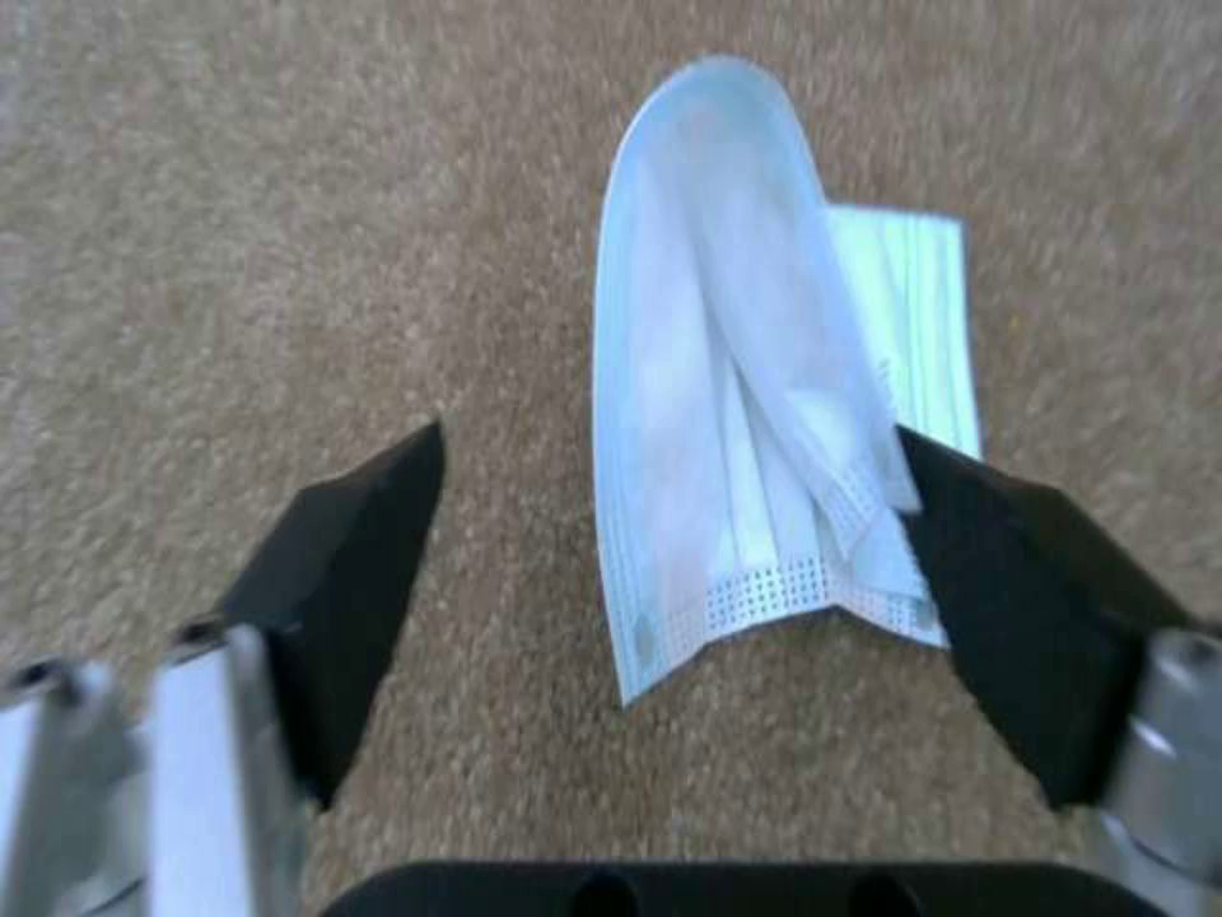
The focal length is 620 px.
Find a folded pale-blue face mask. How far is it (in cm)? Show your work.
Pixel: (751, 395)
Edge pixels: (593, 385), (967, 358)
Apparent size = sqrt((967 - 593)^2 + (385 - 358)^2) = 375 px
True size ≈ 9.3 cm
Depth = focal length * true size / apparent size = 620 * 9.3 / 375 = 15.4 cm
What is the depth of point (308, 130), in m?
0.19
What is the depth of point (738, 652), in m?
0.14
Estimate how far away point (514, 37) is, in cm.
19.3
